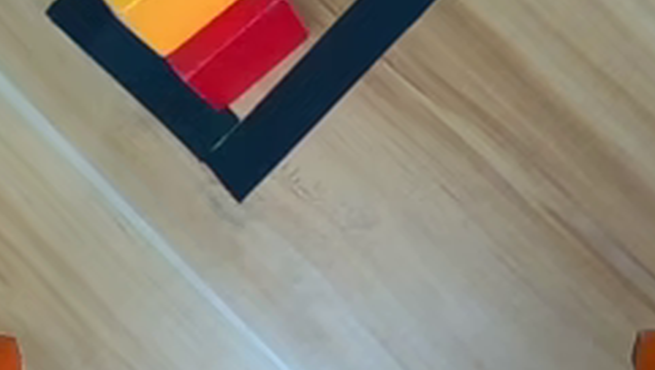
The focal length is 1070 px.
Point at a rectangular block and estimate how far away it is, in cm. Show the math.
Location: (248, 42)
Endpoints: (191, 86), (290, 6)
Apparent size = √((290 - 191)² + (86 - 6)²) = 127 px
Actual size ≈ 4.0 cm
Depth = focal length · actual size / apparent size = 1070 · 4.0 / 127 = 33.7 cm
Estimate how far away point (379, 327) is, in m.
0.35
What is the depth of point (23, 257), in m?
0.38
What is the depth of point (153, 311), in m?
0.37
